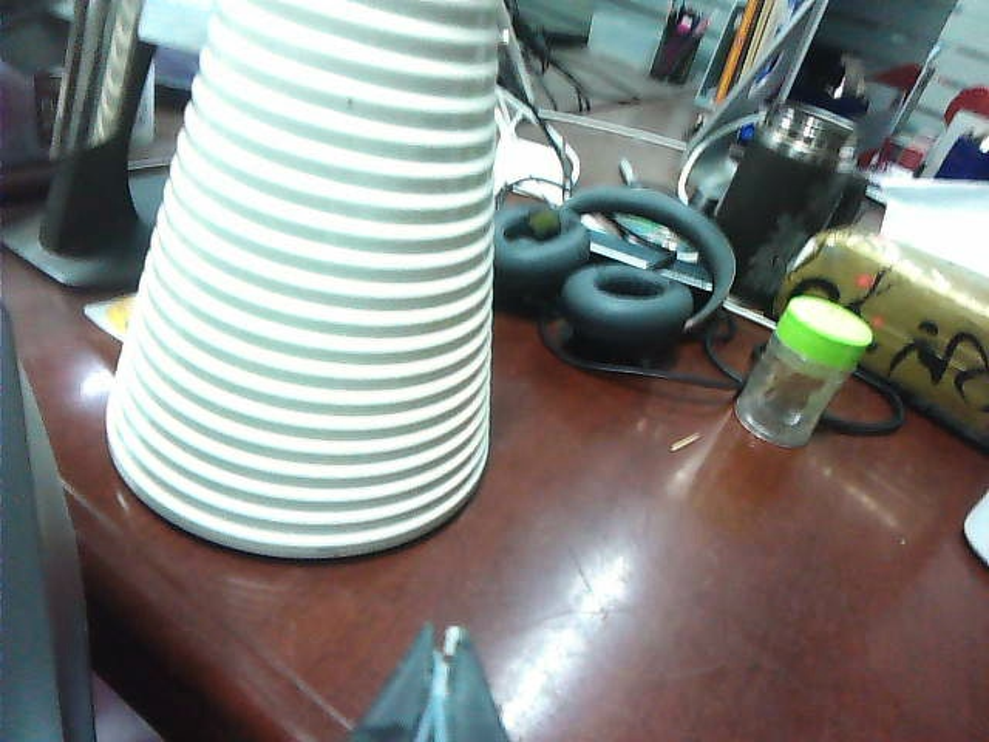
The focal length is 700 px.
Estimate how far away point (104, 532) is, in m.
0.262
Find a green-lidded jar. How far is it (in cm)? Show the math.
Pixel: (819, 340)
Edge pixels: (758, 436), (839, 306)
Span in the image = √((839 - 758)² + (436 - 306)²) = 153 px
Real span ≈ 9.1 cm
Depth = focal length · real span / span in the image = 700 · 9.1 / 153 = 41.6 cm
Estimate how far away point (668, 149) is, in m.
1.006
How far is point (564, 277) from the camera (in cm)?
46.0
